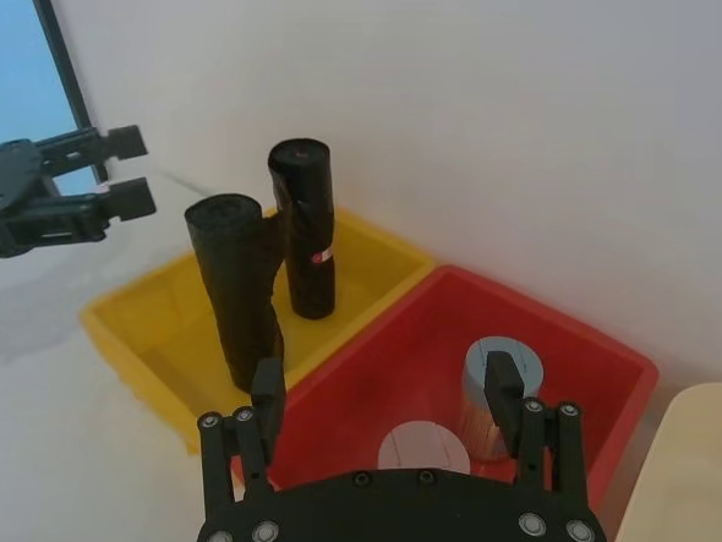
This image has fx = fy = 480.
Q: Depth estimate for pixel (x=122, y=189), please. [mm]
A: around 245 mm
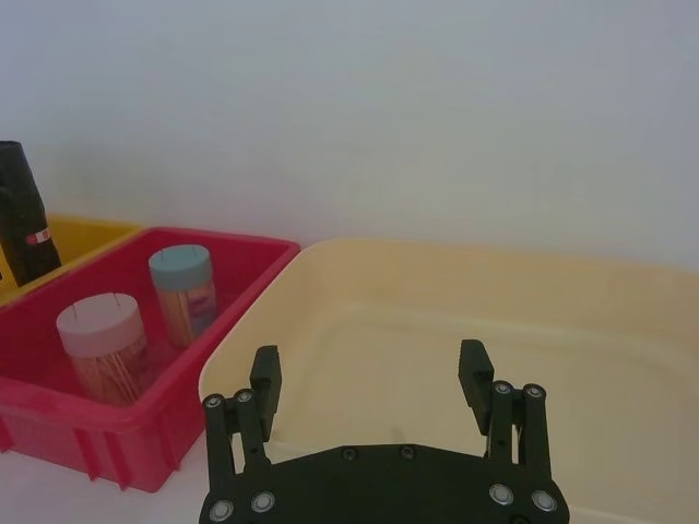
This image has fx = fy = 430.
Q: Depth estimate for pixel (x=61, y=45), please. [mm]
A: around 414 mm
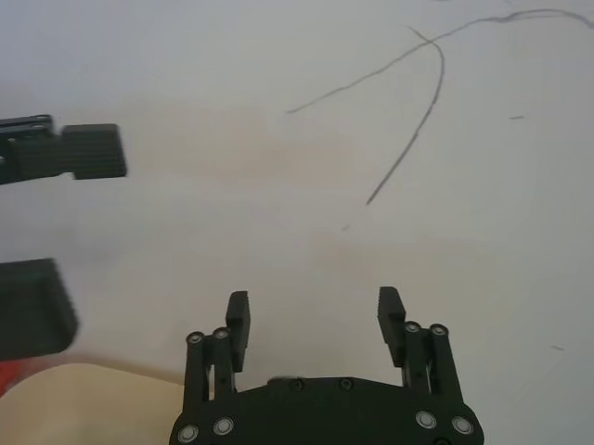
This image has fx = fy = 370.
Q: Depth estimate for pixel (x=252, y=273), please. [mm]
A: around 279 mm
